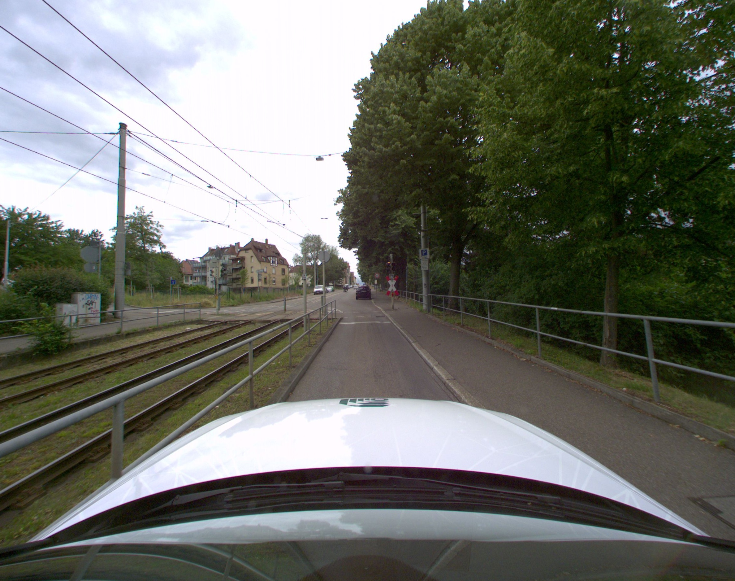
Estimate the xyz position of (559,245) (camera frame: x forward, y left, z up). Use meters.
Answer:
(7.67, -4.82, 1.12)

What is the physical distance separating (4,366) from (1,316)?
3961 millimetres

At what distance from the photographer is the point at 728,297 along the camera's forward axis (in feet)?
13.7

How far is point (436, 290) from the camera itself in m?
21.5

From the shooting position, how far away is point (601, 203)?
5256 mm

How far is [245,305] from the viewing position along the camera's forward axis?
99.2ft

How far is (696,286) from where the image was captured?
14.6 ft

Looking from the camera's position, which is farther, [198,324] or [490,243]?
[198,324]

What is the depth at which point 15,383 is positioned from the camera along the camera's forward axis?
21.6ft

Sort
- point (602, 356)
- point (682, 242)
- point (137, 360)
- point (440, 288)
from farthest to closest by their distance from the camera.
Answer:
1. point (440, 288)
2. point (137, 360)
3. point (602, 356)
4. point (682, 242)

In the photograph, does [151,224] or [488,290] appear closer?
[488,290]

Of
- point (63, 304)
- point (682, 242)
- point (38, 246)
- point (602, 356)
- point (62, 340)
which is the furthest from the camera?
point (38, 246)

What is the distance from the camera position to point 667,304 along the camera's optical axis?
684cm

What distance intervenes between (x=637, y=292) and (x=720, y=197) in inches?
159

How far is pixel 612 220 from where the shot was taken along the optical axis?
541cm

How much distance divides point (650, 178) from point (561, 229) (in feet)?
4.65

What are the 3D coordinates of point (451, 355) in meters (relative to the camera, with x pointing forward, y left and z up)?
(6.23, -1.72, -1.31)

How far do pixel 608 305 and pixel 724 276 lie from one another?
2.34 meters

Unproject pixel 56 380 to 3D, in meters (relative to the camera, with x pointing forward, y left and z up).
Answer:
(6.82, 7.23, -2.06)

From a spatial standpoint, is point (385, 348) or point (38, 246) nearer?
point (385, 348)

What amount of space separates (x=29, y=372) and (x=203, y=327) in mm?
6789

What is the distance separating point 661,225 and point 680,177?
2.57ft

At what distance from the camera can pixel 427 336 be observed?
28.3ft
